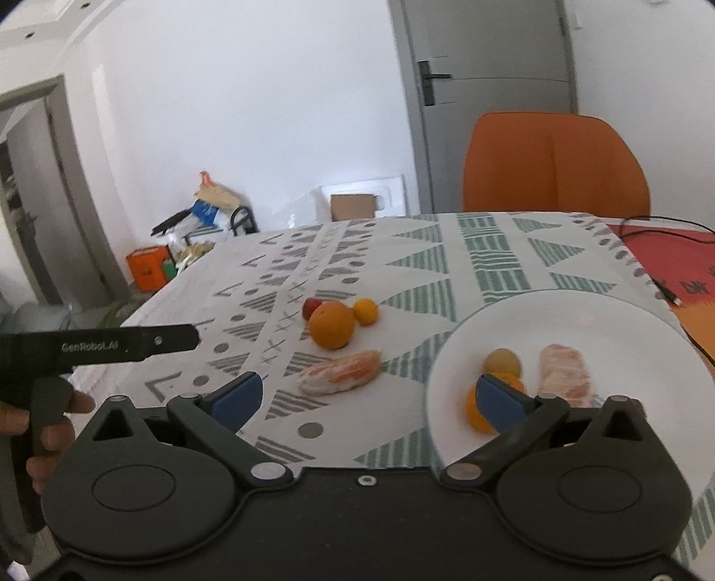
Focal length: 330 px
Work out whether pixel (459,209) or pixel (111,389) is the more distant one. Probably pixel (459,209).
Compute the depth of pixel (115,131) in camera coordinates. Somewhere near 173.1 cm.
Let me know the depth of pixel (336,108). The depth is 152.7 cm.
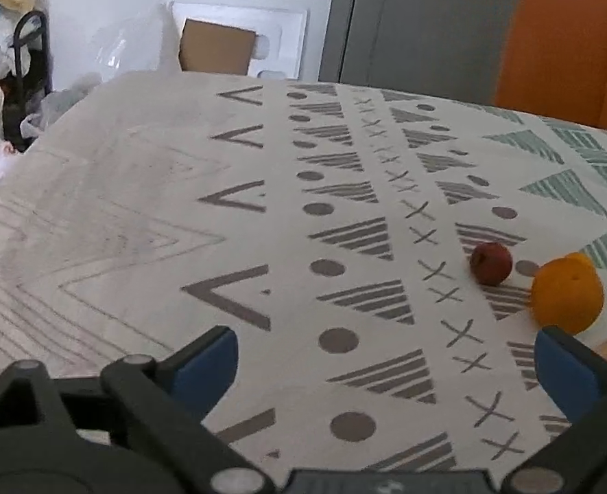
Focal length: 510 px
Work out whether pixel (201,155) or pixel (180,451) is the more distant one. Probably pixel (201,155).
Compute the depth of pixel (73,129) in camera coordinates. Somewhere near 37.1 cm.
Let me know the depth of pixel (448,292). The depth is 27.1 cm.
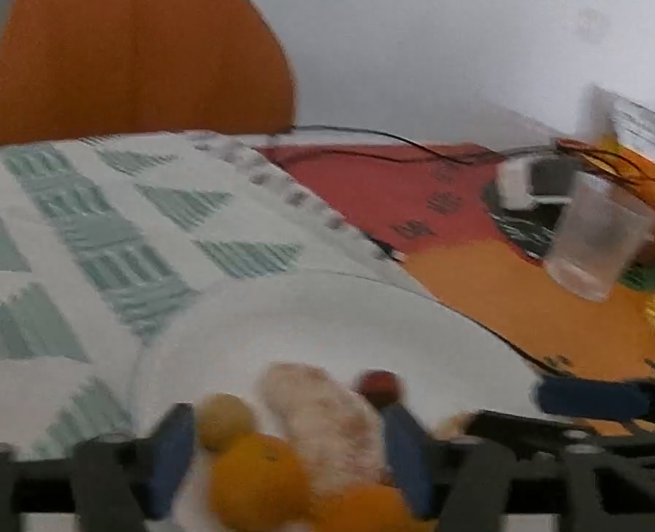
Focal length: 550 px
Work out whether pixel (292,503) or pixel (72,168) is the more distant one. Probably pixel (72,168).
Compute the depth of pixel (548,371) in camera coordinates. Somewhere near 36.3 cm.
Let me know the depth of pixel (516,131). The depth is 84.4 cm.
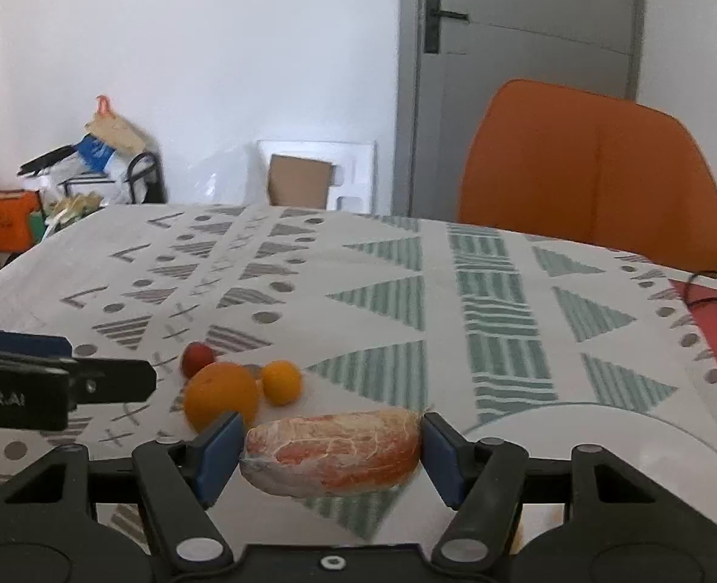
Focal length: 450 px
Work out whether pixel (176,527) or pixel (255,493) is the more distant one. Probably pixel (255,493).
Compute the depth of pixel (279,131) in camera coordinates. Somewhere near 165.5 cm.
Let me know the depth of pixel (531,221). The depth is 64.6 cm.
